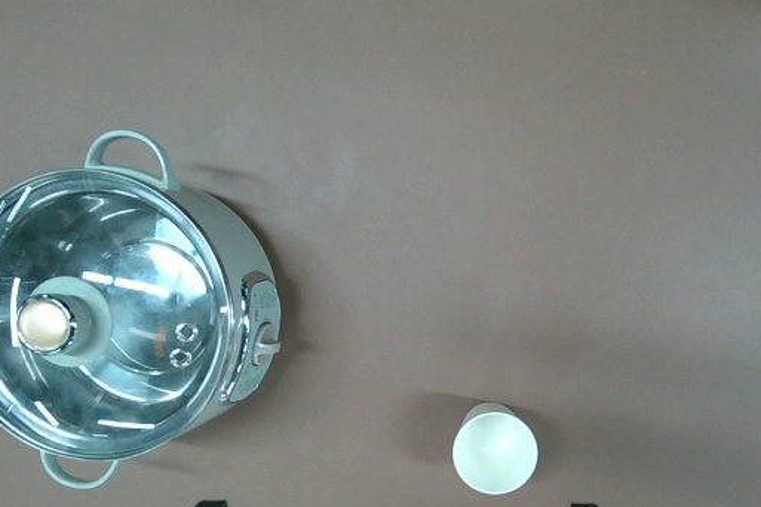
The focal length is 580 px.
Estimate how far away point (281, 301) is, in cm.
60.2
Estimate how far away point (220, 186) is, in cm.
59.3
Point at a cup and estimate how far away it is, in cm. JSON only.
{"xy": [494, 445], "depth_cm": 52.4}
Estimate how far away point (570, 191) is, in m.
0.581
